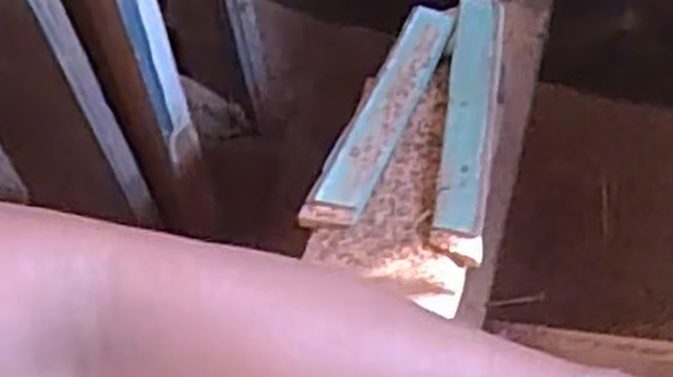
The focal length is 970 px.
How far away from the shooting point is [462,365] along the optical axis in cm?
31.8

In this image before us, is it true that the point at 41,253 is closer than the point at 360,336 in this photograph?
Yes

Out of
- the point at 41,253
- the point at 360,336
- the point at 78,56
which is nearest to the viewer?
the point at 41,253

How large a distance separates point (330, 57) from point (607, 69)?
19.80 inches

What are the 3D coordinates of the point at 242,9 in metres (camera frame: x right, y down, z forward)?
(-0.122, -0.235, 1.308)

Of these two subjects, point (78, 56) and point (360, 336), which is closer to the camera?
point (360, 336)

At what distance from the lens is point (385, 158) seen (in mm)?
845

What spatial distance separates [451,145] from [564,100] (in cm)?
97.1

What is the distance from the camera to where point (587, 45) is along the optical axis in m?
1.685

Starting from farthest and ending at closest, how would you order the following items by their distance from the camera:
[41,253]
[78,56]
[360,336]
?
[78,56]
[360,336]
[41,253]

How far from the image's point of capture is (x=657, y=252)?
6.003 ft

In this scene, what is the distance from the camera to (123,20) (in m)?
0.976

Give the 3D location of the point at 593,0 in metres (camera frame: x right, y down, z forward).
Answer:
(0.432, -0.317, 1.616)

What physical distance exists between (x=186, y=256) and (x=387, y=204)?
0.537m

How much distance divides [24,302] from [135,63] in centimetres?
78.2

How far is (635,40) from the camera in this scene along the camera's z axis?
5.479 ft

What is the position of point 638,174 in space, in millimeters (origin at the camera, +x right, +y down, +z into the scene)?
(572, -27, 1801)

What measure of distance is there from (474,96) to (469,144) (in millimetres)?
57

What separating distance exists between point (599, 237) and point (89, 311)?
167.7cm

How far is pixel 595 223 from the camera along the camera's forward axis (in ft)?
6.052

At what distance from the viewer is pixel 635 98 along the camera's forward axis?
174.4cm

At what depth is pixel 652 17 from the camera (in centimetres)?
163.5
